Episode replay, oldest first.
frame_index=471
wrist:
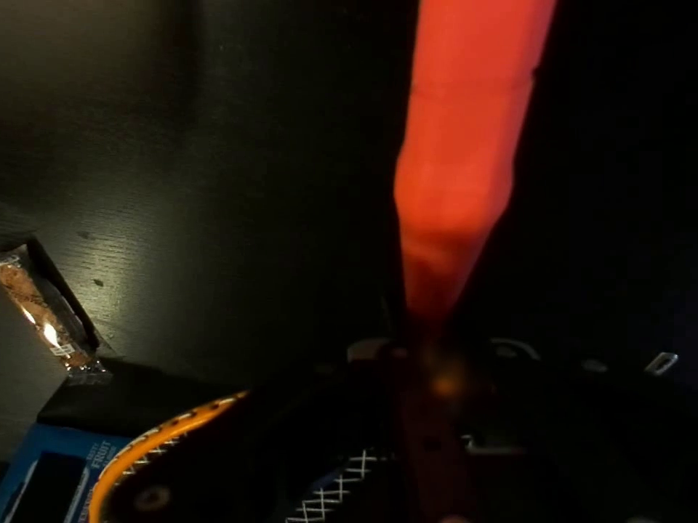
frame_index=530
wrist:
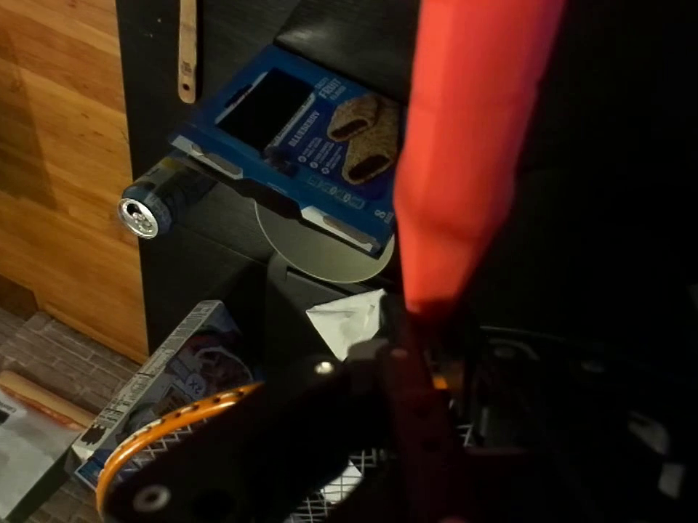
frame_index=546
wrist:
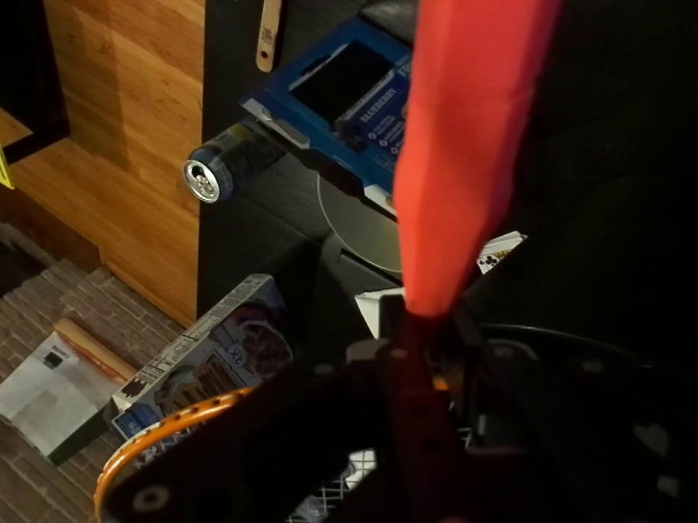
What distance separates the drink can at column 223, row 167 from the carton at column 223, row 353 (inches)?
14.4
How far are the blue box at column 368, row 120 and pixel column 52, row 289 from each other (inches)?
144.1
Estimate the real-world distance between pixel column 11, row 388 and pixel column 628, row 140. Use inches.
137.8
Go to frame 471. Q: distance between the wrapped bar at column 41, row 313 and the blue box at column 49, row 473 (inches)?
7.8
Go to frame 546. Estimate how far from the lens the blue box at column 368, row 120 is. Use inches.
18.6
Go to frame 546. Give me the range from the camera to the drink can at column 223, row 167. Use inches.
24.7
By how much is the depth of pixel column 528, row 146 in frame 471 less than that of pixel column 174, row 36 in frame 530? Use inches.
6.8
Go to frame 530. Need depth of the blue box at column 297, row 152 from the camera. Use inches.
19.0
